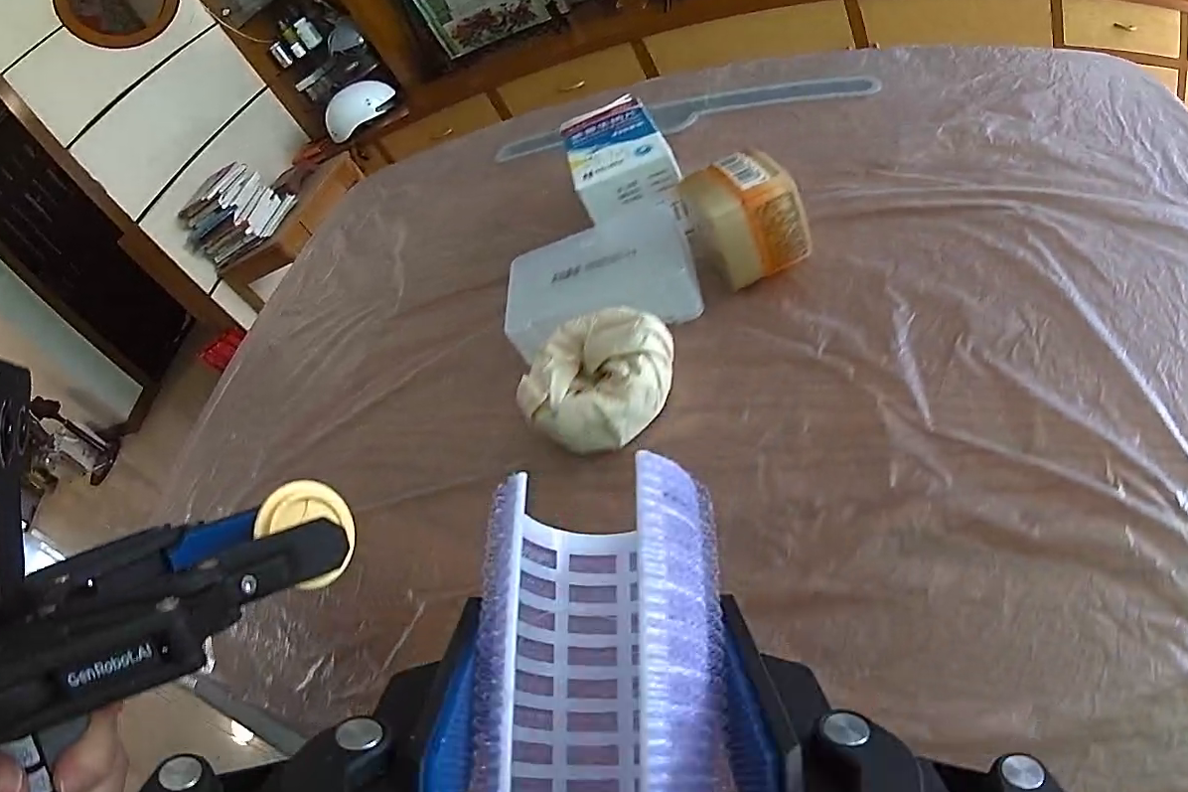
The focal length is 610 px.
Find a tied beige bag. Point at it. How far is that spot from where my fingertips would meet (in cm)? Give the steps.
Where the fingertips would meet: at (609, 642), depth: about 12.9 cm
Tied beige bag: at (596, 383), depth: about 21.2 cm
Ahead = object depth - fingertip depth = 21.2 - 12.9 = 8.3 cm
Right of the fingertips: about -0.4 cm
Down from the fingertips: about -6.8 cm
Straight-line distance = sqrt(ahead^2 + right^2 + down^2) = sqrt(8.3^2 + (-0.4)^2 + (-6.8)^2) = 10.7 cm
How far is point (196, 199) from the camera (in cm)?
141.0
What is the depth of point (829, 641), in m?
0.16
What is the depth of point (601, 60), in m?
1.36
